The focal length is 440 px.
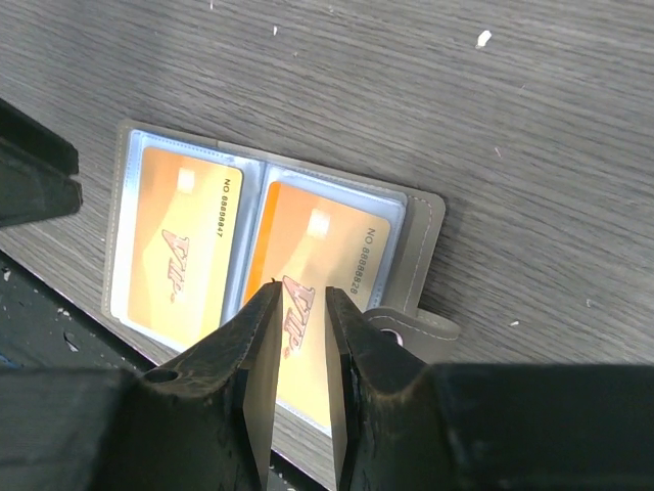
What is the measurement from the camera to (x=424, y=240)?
0.525 feet

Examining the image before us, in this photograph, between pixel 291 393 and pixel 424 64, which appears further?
pixel 291 393

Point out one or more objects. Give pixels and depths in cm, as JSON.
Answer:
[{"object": "orange plastic card", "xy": [180, 240], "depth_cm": 19.4}, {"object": "grey folding card holder", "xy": [429, 219], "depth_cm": 16.0}]

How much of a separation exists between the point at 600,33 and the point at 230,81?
135 millimetres

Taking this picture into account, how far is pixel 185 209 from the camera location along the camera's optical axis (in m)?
0.191

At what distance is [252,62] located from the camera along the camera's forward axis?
183 millimetres

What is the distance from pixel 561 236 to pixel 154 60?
18.6cm

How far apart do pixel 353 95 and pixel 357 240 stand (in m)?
0.055

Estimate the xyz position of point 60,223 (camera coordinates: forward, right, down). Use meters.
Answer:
(0.244, -0.152, -0.013)

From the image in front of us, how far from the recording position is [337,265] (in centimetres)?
16.5

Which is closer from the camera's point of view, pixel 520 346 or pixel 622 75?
pixel 622 75

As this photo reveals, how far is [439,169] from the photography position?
0.520 ft

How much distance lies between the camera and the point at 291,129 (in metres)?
0.179

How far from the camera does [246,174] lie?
17.9 centimetres

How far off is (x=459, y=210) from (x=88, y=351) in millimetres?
217

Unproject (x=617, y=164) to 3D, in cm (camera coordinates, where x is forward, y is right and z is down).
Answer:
(13.8, 8.9, -2.5)

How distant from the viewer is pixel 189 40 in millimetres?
194

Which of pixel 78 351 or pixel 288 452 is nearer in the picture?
pixel 288 452
